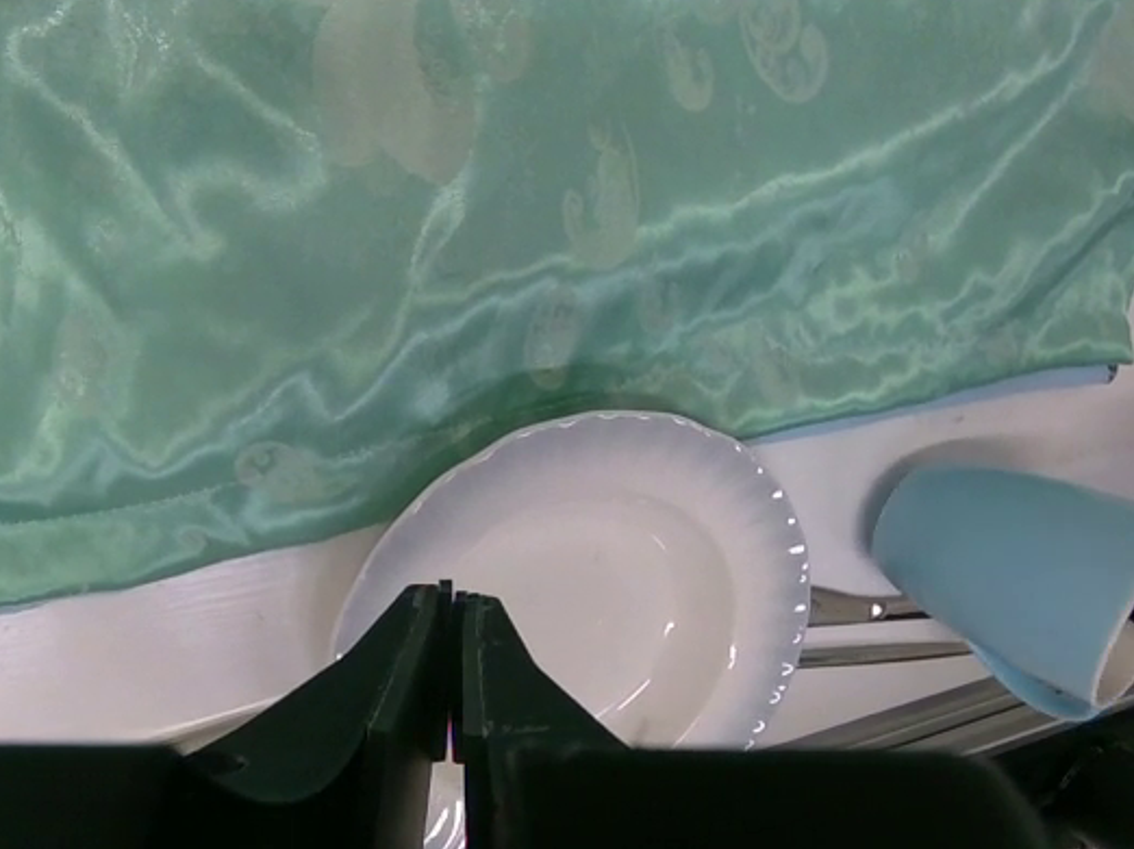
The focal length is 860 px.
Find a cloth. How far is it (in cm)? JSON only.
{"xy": [170, 272], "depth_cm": 25.7}
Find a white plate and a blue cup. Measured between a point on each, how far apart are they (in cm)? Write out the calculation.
White plate: pixel (639, 548), depth: about 35.8 cm
Blue cup: pixel (1035, 565), depth: about 34.0 cm
Difference across the image: about 15.7 cm
Depth difference = 35.8 - 34.0 = 1.8 cm
Straight-line distance = sqrt(difference across the image^2 + depth difference^2) = sqrt(15.7^2 + 1.8^2) = 15.8 cm
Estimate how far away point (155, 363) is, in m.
0.264
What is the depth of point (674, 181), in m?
0.301
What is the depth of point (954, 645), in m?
0.469
